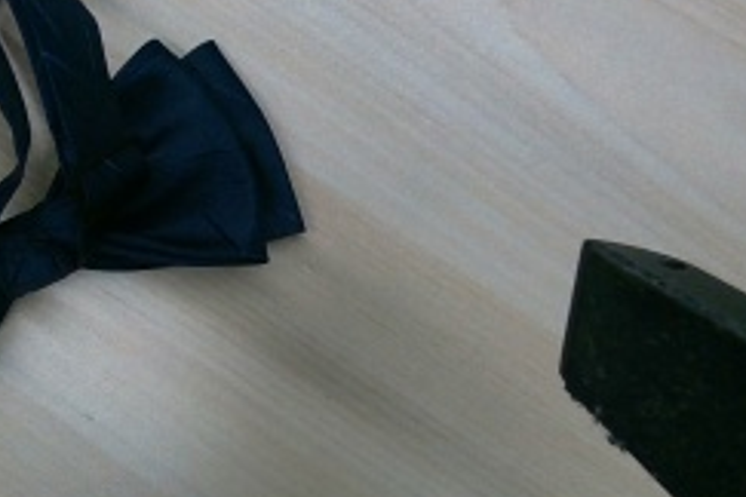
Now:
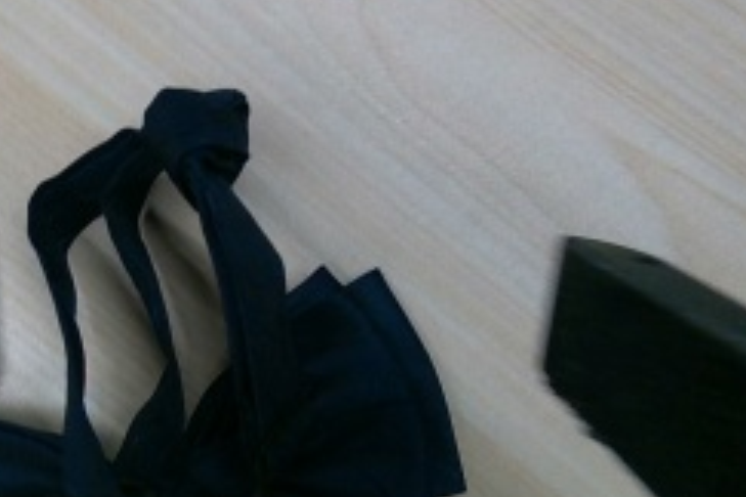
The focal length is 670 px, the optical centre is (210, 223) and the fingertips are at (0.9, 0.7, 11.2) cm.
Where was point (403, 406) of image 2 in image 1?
[232, 154]
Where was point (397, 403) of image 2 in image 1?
[226, 152]
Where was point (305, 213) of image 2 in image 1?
[145, 0]
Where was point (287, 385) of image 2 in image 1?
[109, 132]
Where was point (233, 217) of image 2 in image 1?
out of view
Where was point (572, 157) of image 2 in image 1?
out of view
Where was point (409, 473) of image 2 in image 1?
[240, 210]
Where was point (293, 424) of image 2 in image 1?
[119, 167]
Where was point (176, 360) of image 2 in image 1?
[29, 137]
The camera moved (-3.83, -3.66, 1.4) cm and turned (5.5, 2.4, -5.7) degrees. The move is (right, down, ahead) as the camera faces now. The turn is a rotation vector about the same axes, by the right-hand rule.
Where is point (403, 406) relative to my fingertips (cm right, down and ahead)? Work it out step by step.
In image 1: (232, 154)
Lens distortion: small
Corrected for the turn = (232, 154) rotated by (-5.5, -2.4, 5.7) degrees = (207, 220)
Shift in x = 207 − 403 = -196 px
Pixels from centre = 207 − 210 = -3 px
Depth = (focal length × move right − pixels from centre × move ahead) ÷ shift = (670 × (-3.83) − (-3) × 1.4) ÷ (-196) = (-2566.1 − (-4.2)) ÷ (-196) = -2561.9 ÷ (-196) = 13.1 cm
Right of the camera = (x − centre x) × depth ÷ focal length = (403 − 210) × 13.1 ÷ 670 = 3.8 cm
Down from the camera = (y − centre y) × depth ÷ focal length = (406 − 223) × 13.1 ÷ 670 = 3.6 cm
Offset = (right, down, depth) − fingertips = (3.8, 3.6, 13.1) − (0.9, 0.7, 11.2) = (2.9, 2.9, 1.9) cm
Between the fingers? no
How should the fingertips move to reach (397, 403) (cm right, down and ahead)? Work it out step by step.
In image 1: (226, 152)
Lens distortion: small
Corrected for the turn = (226, 152) rotated by (-5.5, -2.4, 5.7) degrees = (202, 217)
Shift in x = 202 − 397 = -195 px
Pixels from centre = 202 − 210 = -8 px
Depth = (focal length × move right − pixels from centre × move ahead) ÷ shift = (670 × (-3.83) − (-8) × 1.4) ÷ (-195) = (-2566.1 − (-11.2)) ÷ (-195) = -2554.9 ÷ (-195) = 13.1 cm
Right of the camera = (x − centre x) × depth ÷ focal length = (397 − 210) × 13.1 ÷ 670 = 3.7 cm
Down from the camera = (y − centre y) × depth ÷ focal length = (403 − 223) × 13.1 ÷ 670 = 3.5 cm
Offset = (right, down, depth) − fingertips = (3.7, 3.5, 13.1) − (0.9, 0.7, 11.2) = (2.8, 2.8, 1.9) cm
Between the fingers? no
